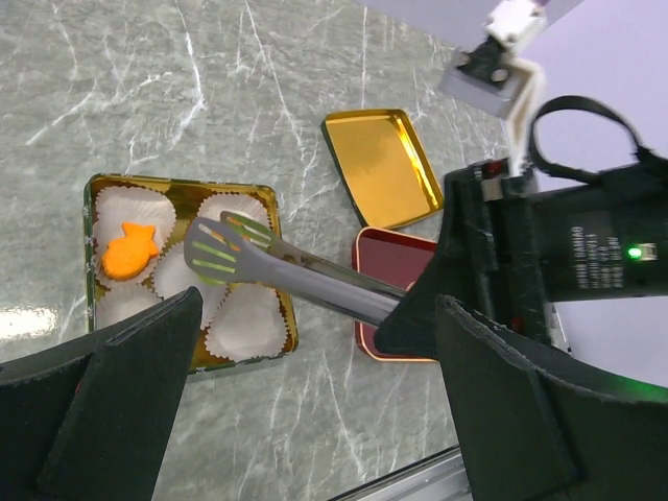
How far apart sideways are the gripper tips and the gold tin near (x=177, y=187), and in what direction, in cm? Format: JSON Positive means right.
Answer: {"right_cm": -14.2}
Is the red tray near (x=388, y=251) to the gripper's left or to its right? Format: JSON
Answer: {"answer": "right"}
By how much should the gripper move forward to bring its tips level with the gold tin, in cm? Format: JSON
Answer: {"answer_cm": 20.7}
